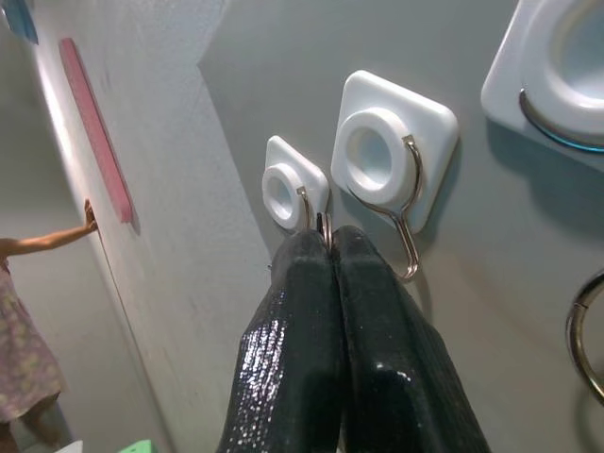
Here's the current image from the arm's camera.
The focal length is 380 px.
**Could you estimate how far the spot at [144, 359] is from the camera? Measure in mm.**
947 millimeters.

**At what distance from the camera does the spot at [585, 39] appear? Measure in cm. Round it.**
6 centimeters.

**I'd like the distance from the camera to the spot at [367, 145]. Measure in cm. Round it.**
11 centimeters.

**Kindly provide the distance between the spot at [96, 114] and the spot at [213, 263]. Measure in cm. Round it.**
39 centimeters.

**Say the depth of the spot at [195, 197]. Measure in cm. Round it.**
29 centimeters.

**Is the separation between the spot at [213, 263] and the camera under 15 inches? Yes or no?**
Yes.

